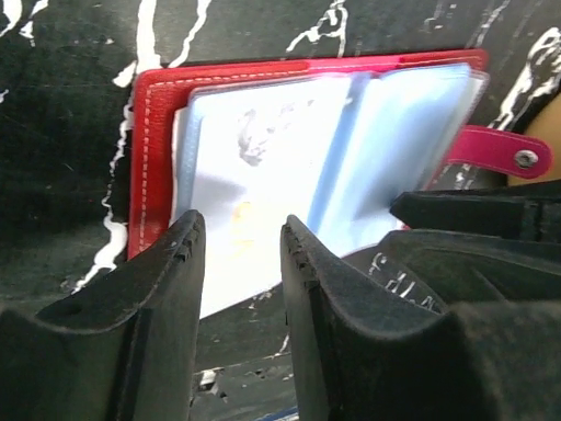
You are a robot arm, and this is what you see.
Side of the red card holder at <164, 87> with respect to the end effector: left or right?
left
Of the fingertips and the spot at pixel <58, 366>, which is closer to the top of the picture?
the fingertips
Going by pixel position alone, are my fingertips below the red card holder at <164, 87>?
yes
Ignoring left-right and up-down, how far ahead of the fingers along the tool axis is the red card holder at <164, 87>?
about 1.7 centimetres
